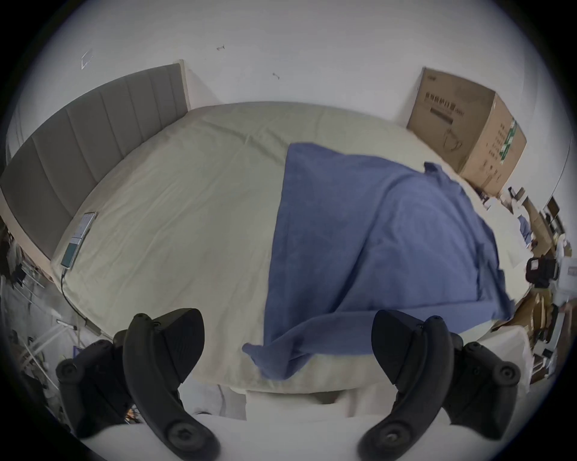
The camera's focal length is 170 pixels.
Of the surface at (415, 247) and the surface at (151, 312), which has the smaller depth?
The surface at (151, 312) is nearer.

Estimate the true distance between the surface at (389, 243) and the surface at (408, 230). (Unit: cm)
7.3 centimeters or so.

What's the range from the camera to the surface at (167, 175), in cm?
33.4 centimeters from the camera.

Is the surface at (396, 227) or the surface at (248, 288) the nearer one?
It looks like the surface at (248, 288) is nearer.

